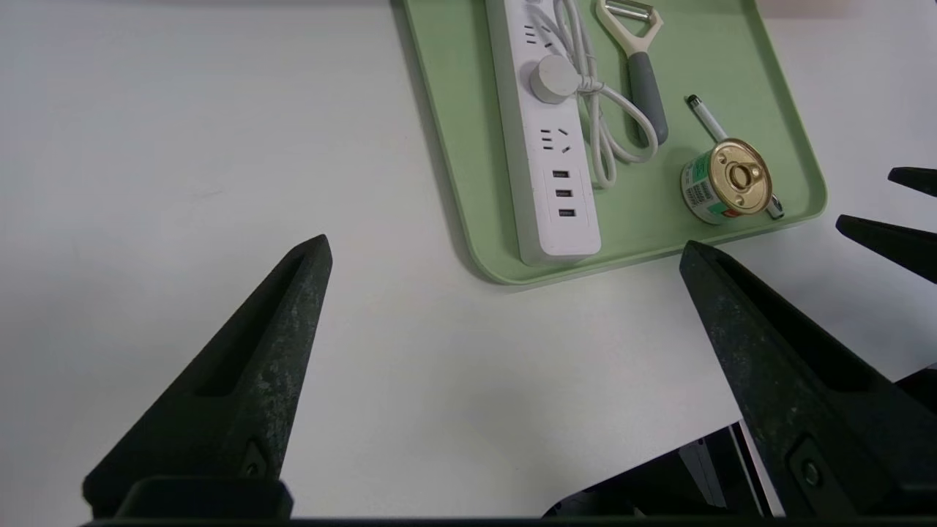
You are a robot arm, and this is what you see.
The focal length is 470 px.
gripper aperture needed for the can in millimetres? Format: JSON
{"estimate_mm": 73}
Find the depth of the can. Give it in millimetres. Format: JSON
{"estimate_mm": 374}
When you look at this picture and think about how far things are from the camera, which would you say is nearer, the grey handle or the green tray? Format: JSON
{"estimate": "grey handle"}
From this vantage point, how far off is the power strip in millimetres? Format: JSON
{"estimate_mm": 324}
